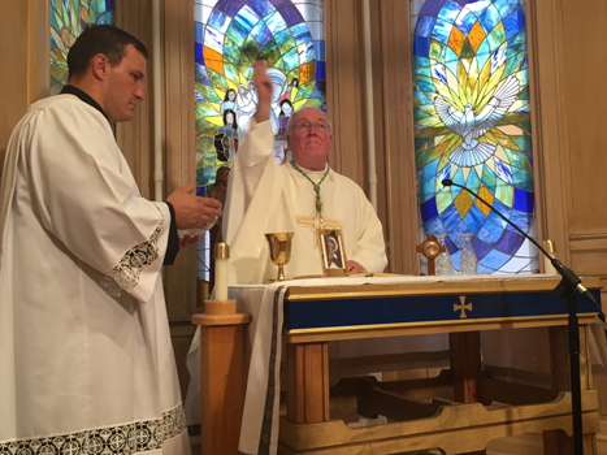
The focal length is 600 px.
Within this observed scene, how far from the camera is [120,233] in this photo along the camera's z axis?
7.29 ft

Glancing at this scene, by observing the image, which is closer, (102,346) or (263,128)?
(102,346)

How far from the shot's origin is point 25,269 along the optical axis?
86.0 inches

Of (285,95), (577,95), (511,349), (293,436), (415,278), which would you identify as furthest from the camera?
(285,95)

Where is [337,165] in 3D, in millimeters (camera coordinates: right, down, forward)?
(265, -483, 4646)

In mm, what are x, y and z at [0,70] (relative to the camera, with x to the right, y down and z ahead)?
(-1299, -673, 2608)

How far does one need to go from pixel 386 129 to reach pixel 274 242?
232cm

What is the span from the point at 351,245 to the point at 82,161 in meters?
1.91

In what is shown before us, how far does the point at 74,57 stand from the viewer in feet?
8.52

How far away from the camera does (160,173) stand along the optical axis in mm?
3953

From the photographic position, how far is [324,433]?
2122 millimetres

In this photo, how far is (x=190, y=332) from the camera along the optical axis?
402cm

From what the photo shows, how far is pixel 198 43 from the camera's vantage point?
4.47m

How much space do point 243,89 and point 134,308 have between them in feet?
8.60

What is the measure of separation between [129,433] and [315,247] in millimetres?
1583

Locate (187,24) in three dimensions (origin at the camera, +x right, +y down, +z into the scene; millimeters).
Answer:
(-836, -1474, 4348)

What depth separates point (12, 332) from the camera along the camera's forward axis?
84.4 inches

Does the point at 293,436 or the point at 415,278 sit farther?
the point at 415,278

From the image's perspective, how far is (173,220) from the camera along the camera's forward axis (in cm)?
247

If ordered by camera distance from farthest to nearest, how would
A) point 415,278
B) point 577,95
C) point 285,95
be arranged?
point 285,95, point 577,95, point 415,278

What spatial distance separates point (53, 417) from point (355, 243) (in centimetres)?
212

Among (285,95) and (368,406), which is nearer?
(368,406)

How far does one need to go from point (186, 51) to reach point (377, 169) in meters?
1.69
